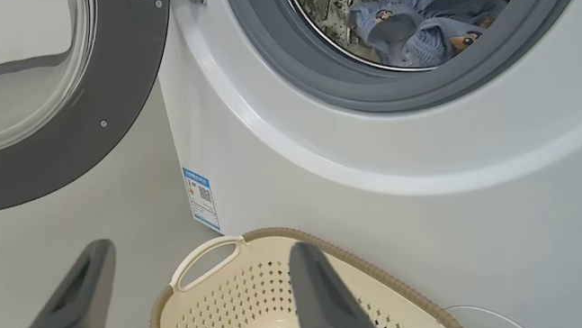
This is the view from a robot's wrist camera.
(1) distance from point column 486, row 113 to point column 157, row 291, in cm? Digits only.
Solution: 48.4
(2) Which is the closer of the two, point column 351, row 68 or point column 486, row 113?
Solution: point column 486, row 113
(3) What's the z-distance of point column 20, row 173 from the camera, in cm? Digits only.
Solution: 45.4
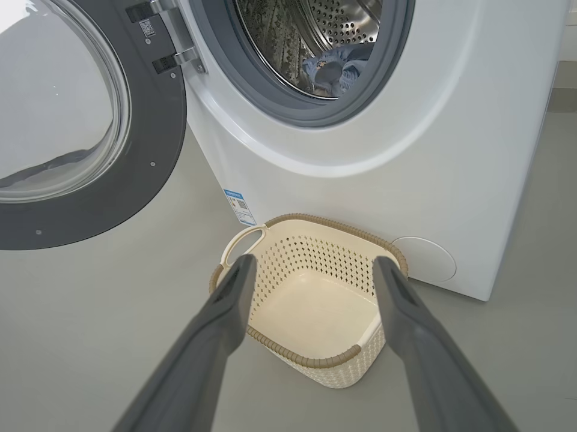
(4) distance from point column 158, row 107 to point column 502, row 252, in cm? Digits only.
Solution: 54.4
(5) Which is the closer of the two, point column 154, row 51 or point column 251, row 236?
Solution: point column 154, row 51
(6) What's the z-distance of point column 349, row 70 from the camera, in cm? Digits only.
Solution: 43.9
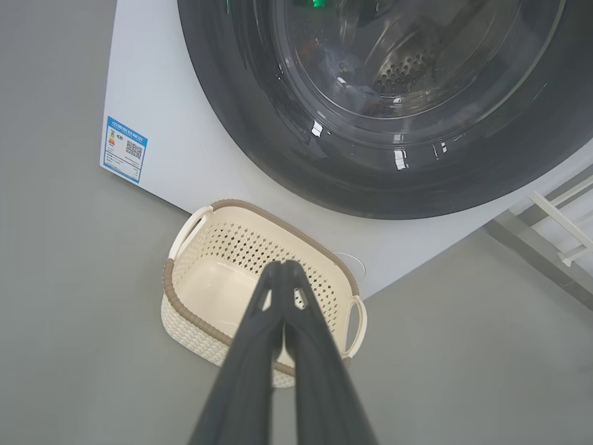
(7) distance from point column 133, row 136 to point column 47, row 182, in cm? Digits only.
Solution: 16.6
(8) Which is the closer of the two, point column 115, row 326 or point column 227, row 298?
Solution: point column 115, row 326
(9) What's the z-distance of point column 152, row 268 from the camera, in cm? Digits only.
Solution: 48.3
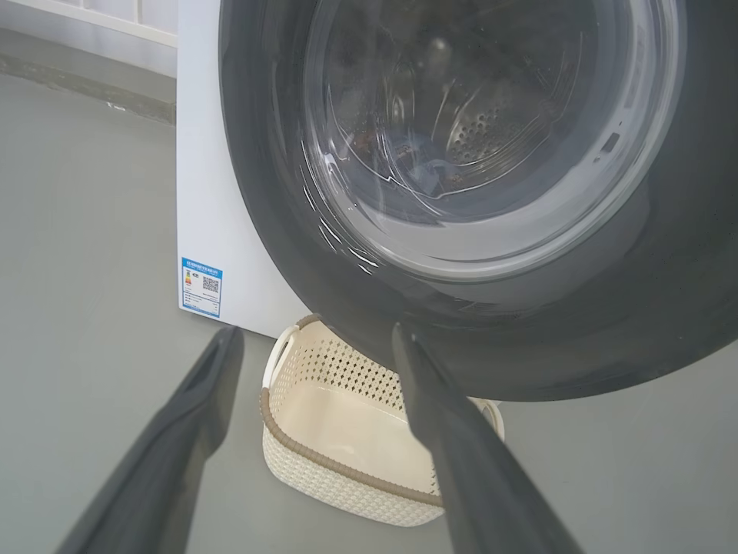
(10) distance from point column 34, row 343 to point column 717, row 28, in cm? Digits only.
Solution: 84.5
(11) Which is the closer of the two, point column 106, row 47 or point column 437, row 23?
Solution: point column 437, row 23
(12) What's the z-distance of point column 717, row 28 from the camera, in cm? Digits only.
Solution: 31.0
